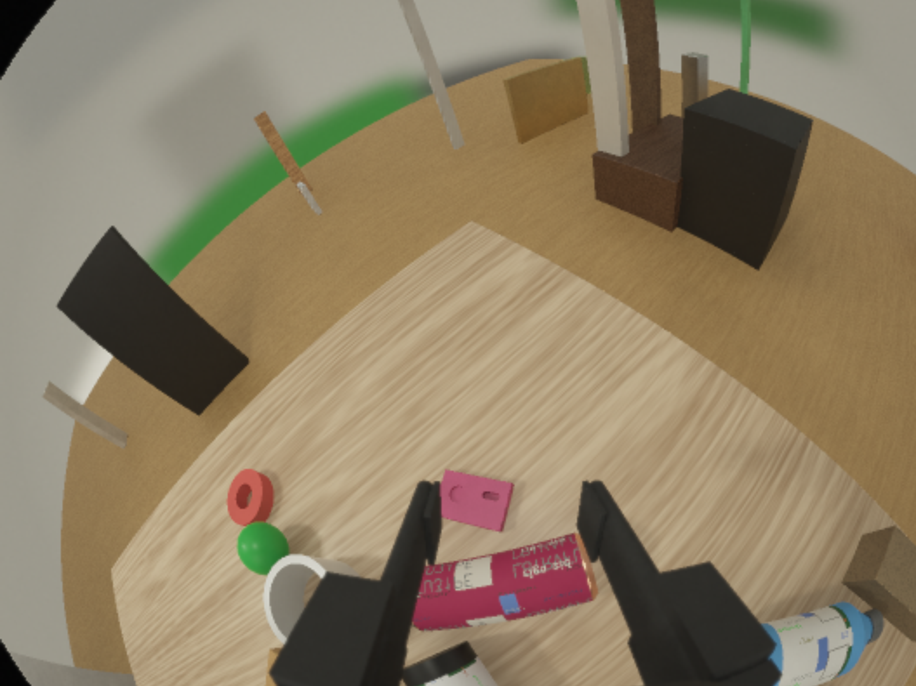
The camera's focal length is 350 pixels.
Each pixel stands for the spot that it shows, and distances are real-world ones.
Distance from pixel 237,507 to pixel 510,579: 328 mm
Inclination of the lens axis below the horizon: 50 degrees
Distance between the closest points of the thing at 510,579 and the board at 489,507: 21 mm
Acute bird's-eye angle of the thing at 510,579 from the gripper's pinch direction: 13 degrees
